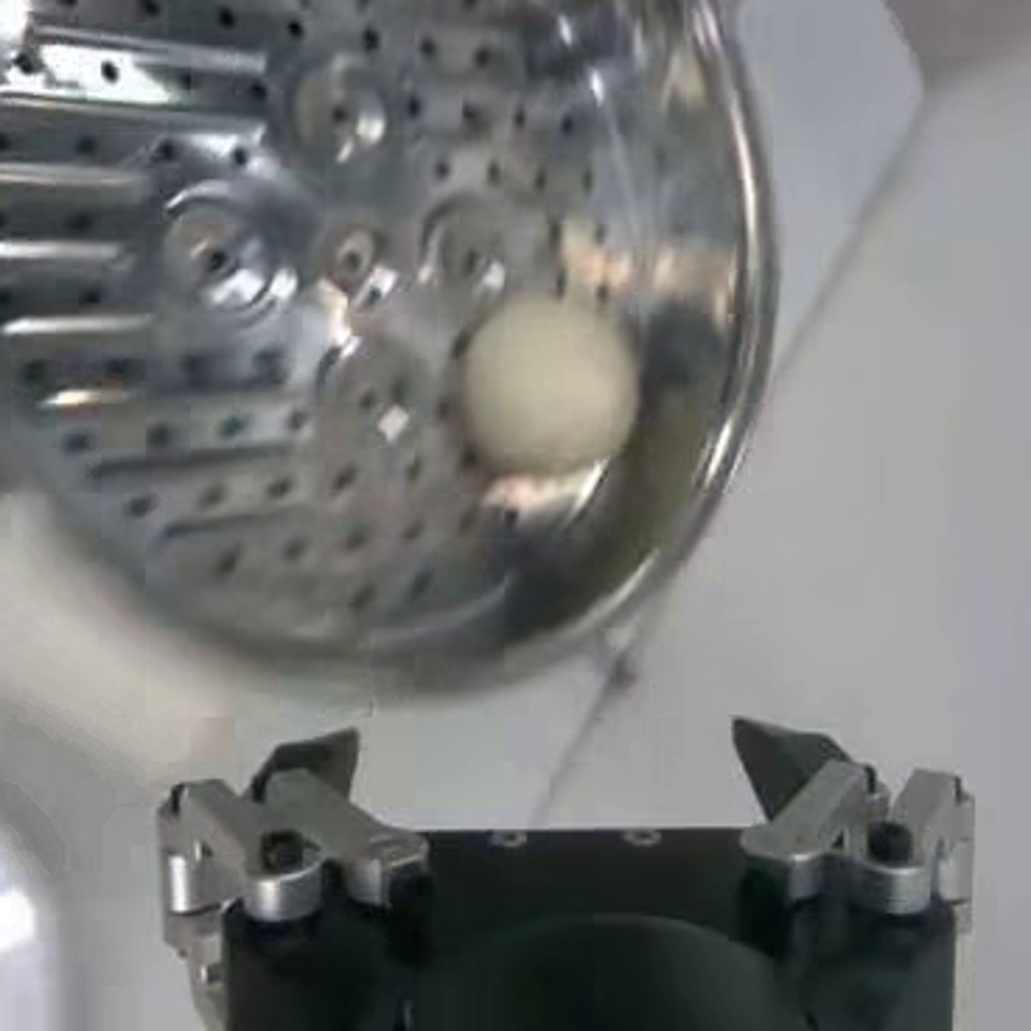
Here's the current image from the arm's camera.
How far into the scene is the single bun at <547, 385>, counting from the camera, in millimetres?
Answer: Depth: 350 millimetres.
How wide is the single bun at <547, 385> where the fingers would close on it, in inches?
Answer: That'd be about 2.7 inches.
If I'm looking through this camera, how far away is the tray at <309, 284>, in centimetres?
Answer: Close to 33.5 centimetres.
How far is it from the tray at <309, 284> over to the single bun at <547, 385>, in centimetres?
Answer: Just about 9.5 centimetres.
